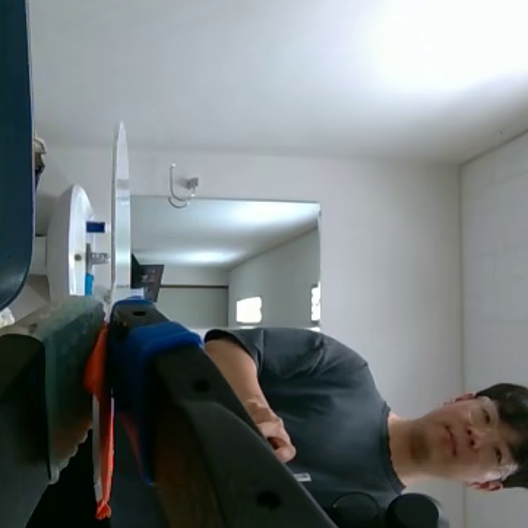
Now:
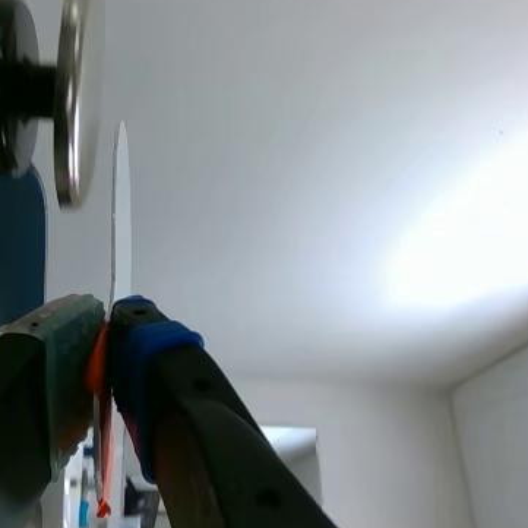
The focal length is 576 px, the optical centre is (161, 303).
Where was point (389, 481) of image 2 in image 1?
[387, 257]
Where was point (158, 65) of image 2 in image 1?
out of view
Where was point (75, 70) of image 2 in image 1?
moved
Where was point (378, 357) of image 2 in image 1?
[390, 131]
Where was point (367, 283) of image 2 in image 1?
[391, 43]
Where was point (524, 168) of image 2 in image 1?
out of view
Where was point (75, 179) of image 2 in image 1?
moved
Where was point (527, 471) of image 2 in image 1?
[524, 247]
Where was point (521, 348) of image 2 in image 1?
out of view
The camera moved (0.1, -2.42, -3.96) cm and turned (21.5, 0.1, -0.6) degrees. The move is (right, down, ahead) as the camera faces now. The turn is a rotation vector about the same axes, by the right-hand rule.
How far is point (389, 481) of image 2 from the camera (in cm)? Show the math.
Same point in image 1: (387, 257)
Lens distortion: small
With the camera's turn undone = (387, 257) rotated by (-21.5, -0.1, 0.6) degrees = (395, 481)
Shift in x = 395 - 389 = 6 px, too small to triangulate
Depth by eye ~ 251.5 cm
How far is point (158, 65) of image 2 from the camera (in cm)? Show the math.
Same point in image 1: out of view, so can't triangulate
Depth by eye ~ 107.6 cm
